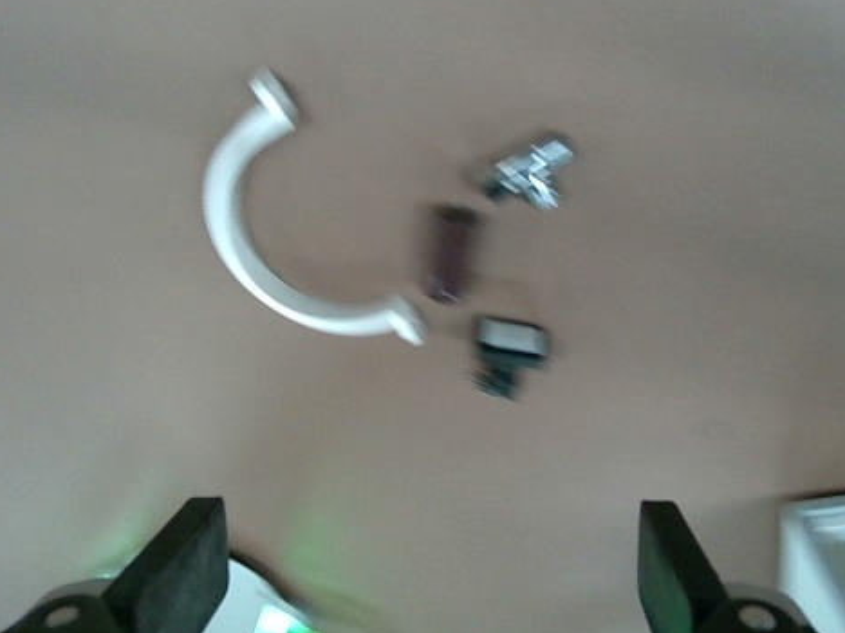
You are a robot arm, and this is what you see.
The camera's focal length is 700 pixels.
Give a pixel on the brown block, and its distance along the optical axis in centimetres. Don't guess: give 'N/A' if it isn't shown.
(x=450, y=249), 46.4 cm
